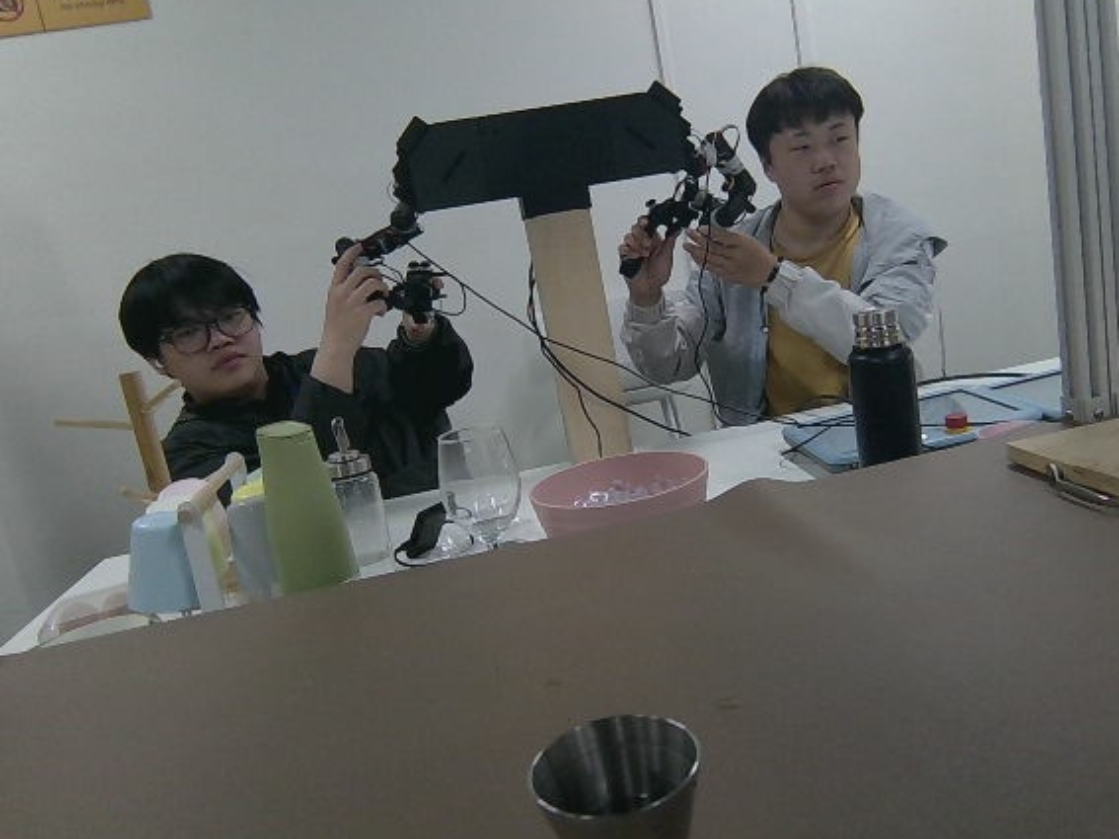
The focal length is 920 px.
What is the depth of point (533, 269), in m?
1.38
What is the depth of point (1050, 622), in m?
0.52
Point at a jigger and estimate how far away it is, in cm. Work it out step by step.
Position in the image: (616, 780)
Edge pixels: (537, 801), (691, 801)
Apparent span = 691 - 537 = 154 px
Physical span ≈ 4.2 cm
Depth = focal length × physical span / apparent span = 920 × 4.2 / 154 = 25.1 cm
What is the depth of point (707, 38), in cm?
266.5
